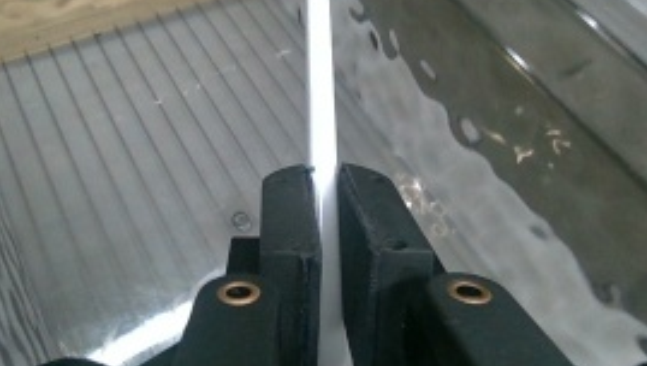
The surface at (188,126) and the surface at (463,107): which is further from the camera?
A) the surface at (188,126)
B) the surface at (463,107)
A
What distance separates the surface at (568,297) from the camera?
A) 4.8 cm
B) 9.1 cm
C) 17.5 cm
C
Find the distance between the surface at (229,107) and the camera.
A) 32.4 cm
B) 71.8 cm
C) 21.8 cm
D) 48.2 cm
C
